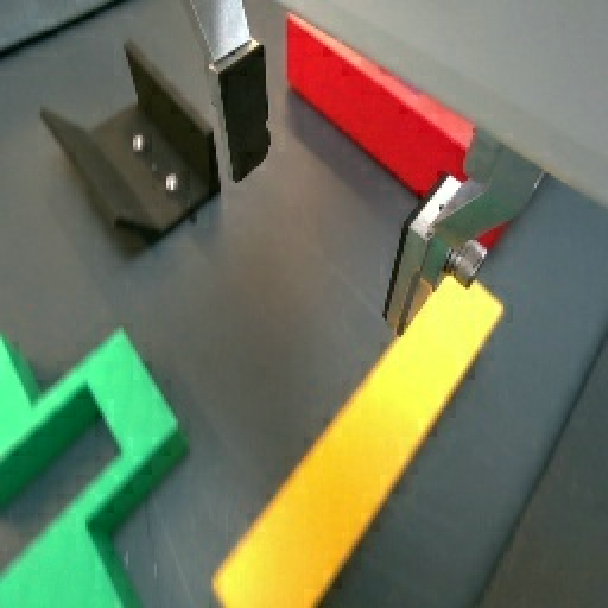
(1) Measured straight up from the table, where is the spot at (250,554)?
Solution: approx. 3.6 centimeters
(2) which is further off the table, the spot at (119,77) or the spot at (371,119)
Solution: the spot at (371,119)
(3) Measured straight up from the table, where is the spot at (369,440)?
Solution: approx. 3.7 centimeters
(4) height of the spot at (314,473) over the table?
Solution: approx. 3.6 centimeters
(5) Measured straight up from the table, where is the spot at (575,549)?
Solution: approx. 2.9 centimeters
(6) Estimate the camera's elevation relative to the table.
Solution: approx. 22.6 centimeters
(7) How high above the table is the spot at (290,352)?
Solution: approx. 0.0 centimeters
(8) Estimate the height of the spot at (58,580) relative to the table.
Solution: approx. 3.1 centimeters
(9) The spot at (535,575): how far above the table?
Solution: approx. 2.1 centimeters
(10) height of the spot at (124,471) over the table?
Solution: approx. 3.0 centimeters
